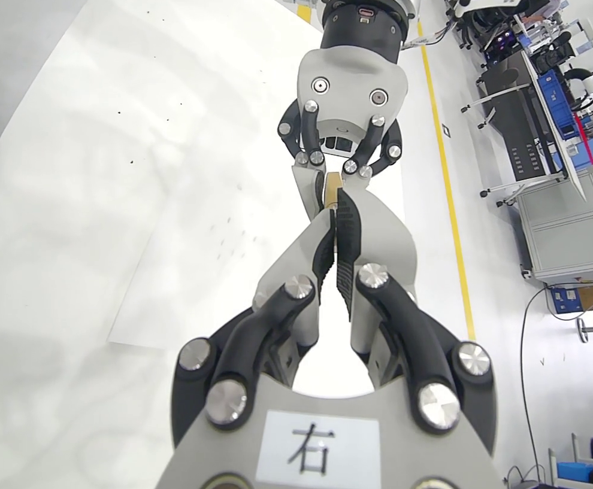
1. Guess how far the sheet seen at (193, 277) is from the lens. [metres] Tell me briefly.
The camera is 0.340 metres from the sheet seen at (193, 277).
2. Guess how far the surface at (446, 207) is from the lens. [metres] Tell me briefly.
The camera is 2.069 metres from the surface at (446, 207).
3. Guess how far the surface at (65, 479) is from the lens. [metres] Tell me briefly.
The camera is 0.251 metres from the surface at (65, 479).
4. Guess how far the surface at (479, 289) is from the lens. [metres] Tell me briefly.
The camera is 2.039 metres from the surface at (479, 289).
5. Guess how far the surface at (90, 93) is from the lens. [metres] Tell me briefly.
The camera is 0.323 metres from the surface at (90, 93).
